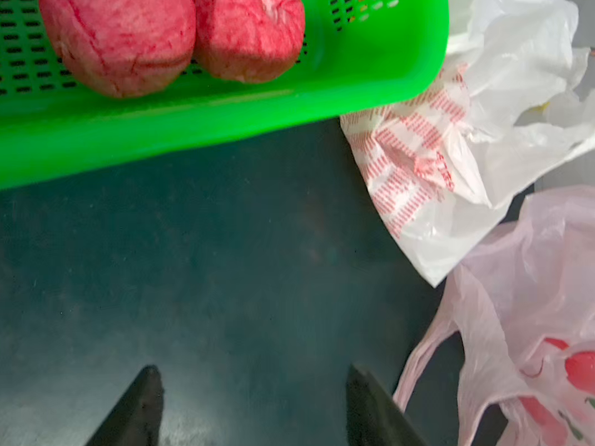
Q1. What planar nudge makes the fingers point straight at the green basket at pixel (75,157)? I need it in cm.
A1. left: 6.5; up: 3.5

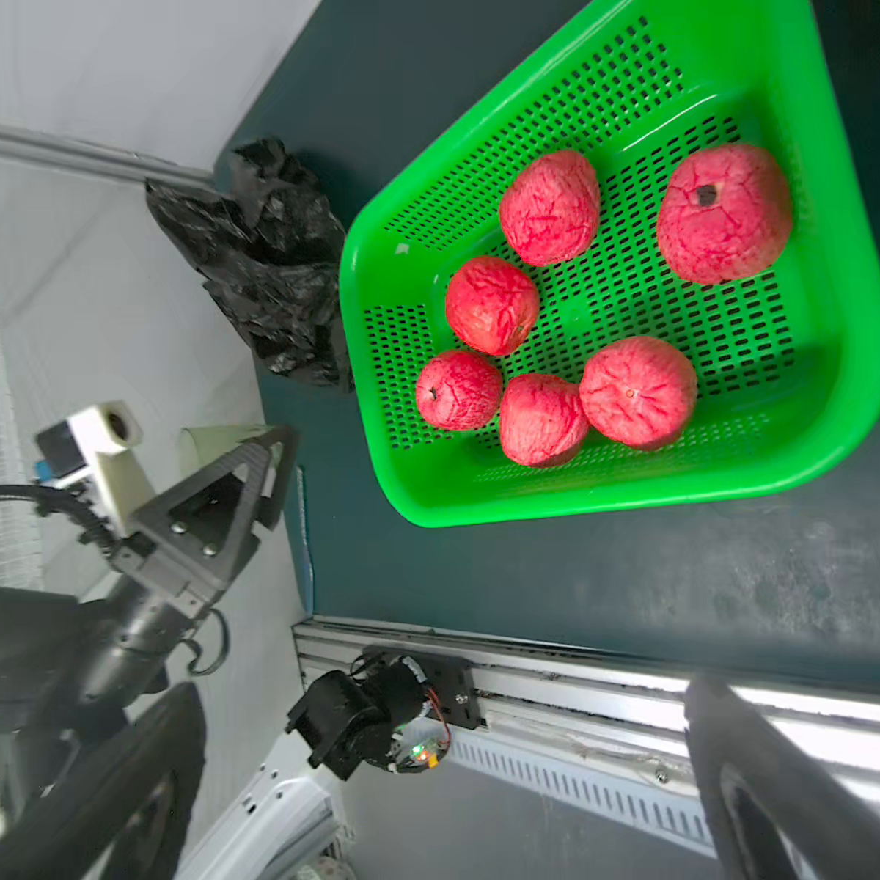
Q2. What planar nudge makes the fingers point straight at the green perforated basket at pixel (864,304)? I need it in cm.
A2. right: 18.7; up: 4.1

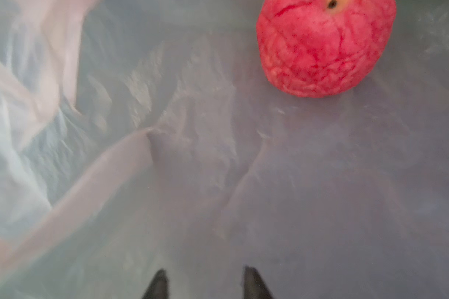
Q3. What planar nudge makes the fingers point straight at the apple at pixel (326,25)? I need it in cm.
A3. right: 6.9; up: 8.3

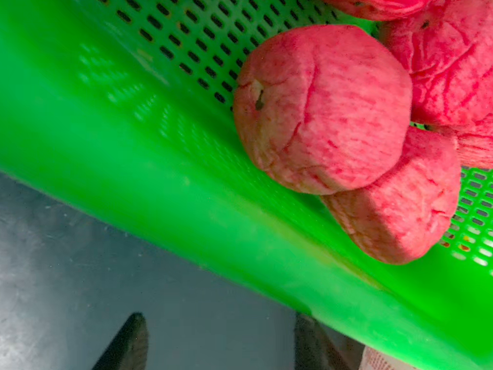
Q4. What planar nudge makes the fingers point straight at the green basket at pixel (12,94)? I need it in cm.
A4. left: 3.5; up: 7.1

